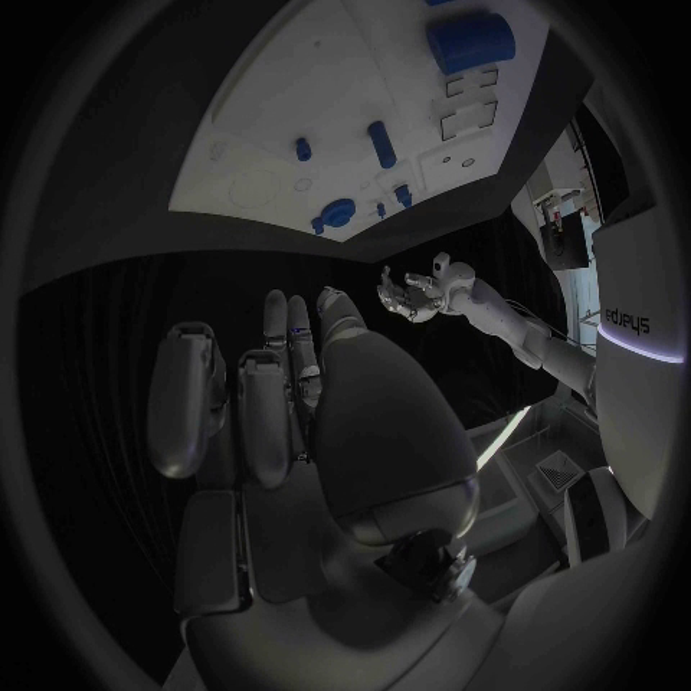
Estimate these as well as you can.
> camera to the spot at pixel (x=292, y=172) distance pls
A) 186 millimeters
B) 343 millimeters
A)
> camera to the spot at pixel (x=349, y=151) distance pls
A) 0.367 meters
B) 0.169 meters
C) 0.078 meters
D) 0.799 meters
B)
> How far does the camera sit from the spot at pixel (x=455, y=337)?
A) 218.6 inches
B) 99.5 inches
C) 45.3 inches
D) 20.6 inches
C)
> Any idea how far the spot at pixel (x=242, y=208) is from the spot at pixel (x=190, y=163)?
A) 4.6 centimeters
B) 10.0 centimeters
B)
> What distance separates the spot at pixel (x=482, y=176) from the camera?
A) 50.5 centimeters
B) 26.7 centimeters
B)
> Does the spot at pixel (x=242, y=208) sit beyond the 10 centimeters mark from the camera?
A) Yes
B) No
A)
